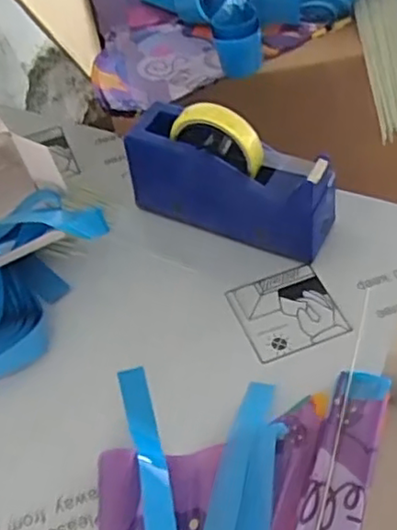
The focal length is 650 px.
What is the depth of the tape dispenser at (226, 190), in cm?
63.9
